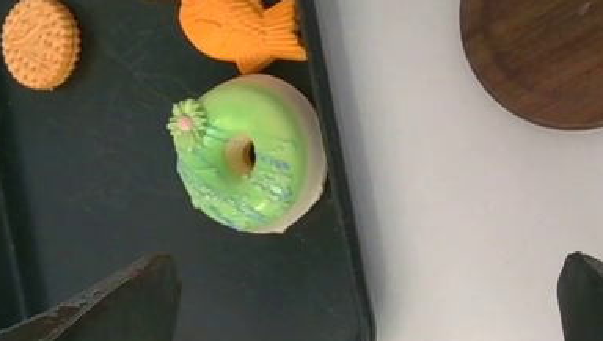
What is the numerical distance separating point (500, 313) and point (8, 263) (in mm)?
280

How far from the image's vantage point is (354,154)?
11.59 inches

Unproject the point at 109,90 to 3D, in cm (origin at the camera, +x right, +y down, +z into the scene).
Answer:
(-9.7, -4.1, 36.0)

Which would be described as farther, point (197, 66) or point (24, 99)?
point (24, 99)

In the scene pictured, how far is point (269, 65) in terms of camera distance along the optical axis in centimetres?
30.4

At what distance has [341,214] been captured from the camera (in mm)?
281

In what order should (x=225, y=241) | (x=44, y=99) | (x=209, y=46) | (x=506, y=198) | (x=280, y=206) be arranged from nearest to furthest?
(x=506, y=198) → (x=280, y=206) → (x=209, y=46) → (x=225, y=241) → (x=44, y=99)

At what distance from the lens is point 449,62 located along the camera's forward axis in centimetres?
27.1

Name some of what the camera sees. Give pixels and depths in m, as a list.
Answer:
- green doughnut (247, 153): 0.299 m
- wooden coaster (584, 3): 0.239 m

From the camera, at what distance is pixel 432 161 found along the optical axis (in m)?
0.277

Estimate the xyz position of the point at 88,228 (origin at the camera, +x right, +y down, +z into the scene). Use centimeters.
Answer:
(-11.2, 3.1, 37.4)

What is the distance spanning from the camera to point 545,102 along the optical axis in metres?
0.248

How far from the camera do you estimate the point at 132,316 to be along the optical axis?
0.403ft

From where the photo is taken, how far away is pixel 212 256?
0.335 metres

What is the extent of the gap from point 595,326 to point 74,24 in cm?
31.2

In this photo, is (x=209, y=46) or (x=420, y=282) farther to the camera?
(x=209, y=46)

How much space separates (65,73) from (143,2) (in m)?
0.058
